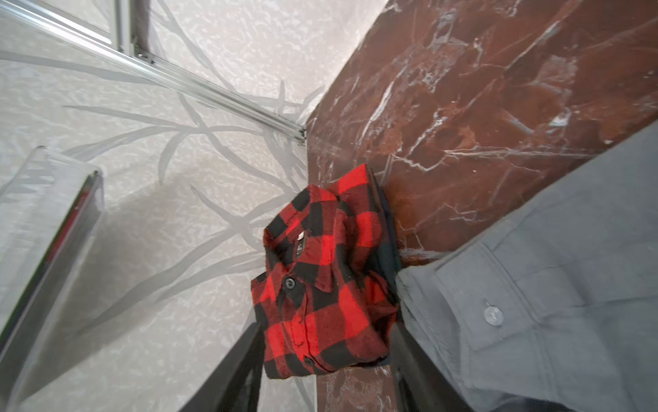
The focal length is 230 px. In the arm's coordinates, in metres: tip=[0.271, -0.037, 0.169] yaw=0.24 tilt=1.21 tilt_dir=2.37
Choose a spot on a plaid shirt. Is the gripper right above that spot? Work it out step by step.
Plaid shirt: at (323, 299)
Going straight down, the gripper lands at: (490, 330)
Error right in the image ≈ -0.136 m
Error up in the image ≈ 0.028 m
Image right, in the arm's axes = (cos(yaw), sin(yaw)) = (cos(0.24), sin(0.24)) = (0.971, 0.238)
Image up, in the arm's axes = (-sin(yaw), cos(yaw)) = (-0.238, 0.971)
Move = error right · image right + error up · image up = -0.136 · (0.971, 0.238) + 0.028 · (-0.238, 0.971) = (-0.139, -0.005) m
New position = tip + move = (0.271, -0.037) + (-0.139, -0.005) = (0.132, -0.042) m
Length of the move = √((-0.139)² + (-0.005)²) = 0.139 m
Lined up (within 0.02 m)? 0.139 ≥ 0.02, so no
